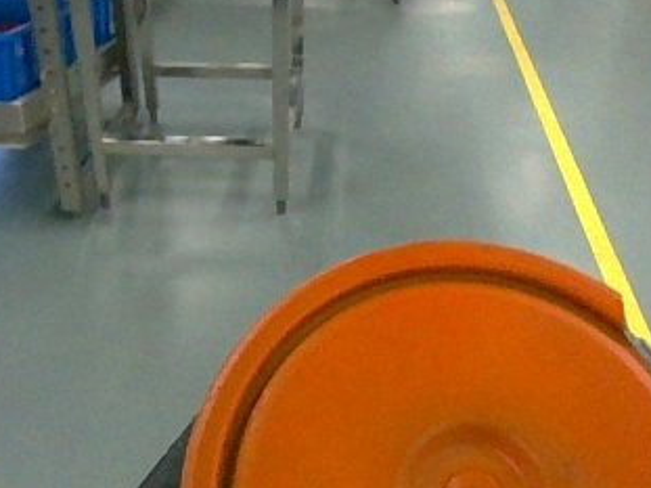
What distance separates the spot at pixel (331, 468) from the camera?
6.9 centimetres
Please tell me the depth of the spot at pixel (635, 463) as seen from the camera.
6.8 centimetres
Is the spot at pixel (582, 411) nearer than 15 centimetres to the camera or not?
yep
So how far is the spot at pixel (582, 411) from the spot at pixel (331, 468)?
2.1 centimetres
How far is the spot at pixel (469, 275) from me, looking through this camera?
7.1 centimetres
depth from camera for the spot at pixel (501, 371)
6.9 centimetres
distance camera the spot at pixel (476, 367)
6.9 centimetres
